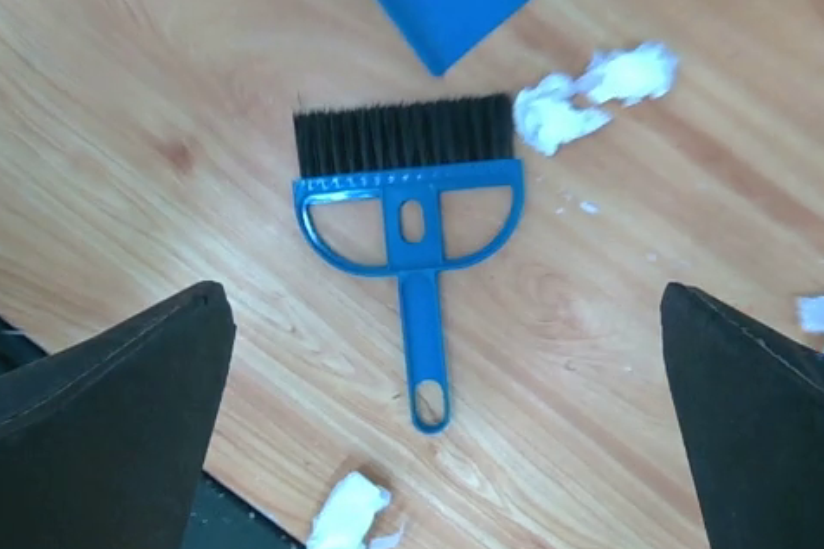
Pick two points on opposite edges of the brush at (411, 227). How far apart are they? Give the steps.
Real span ≈ 15.7 cm
Edge pixels: (401, 104), (430, 434)
Span in pixels = √((430 - 401)² + (434 - 104)²) = 331 px
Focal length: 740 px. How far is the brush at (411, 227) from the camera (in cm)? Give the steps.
Distance from the camera = focal length · real span / span in pixels = 740 · 15.7 / 331 = 35.1 cm
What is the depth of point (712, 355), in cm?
12.1
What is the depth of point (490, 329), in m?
0.355
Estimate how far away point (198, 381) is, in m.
0.129
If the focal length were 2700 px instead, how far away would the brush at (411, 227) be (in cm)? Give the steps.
Distance from the camera = focal length · real span / span in pixels = 2700 · 15.7 / 331 = 128.1 cm
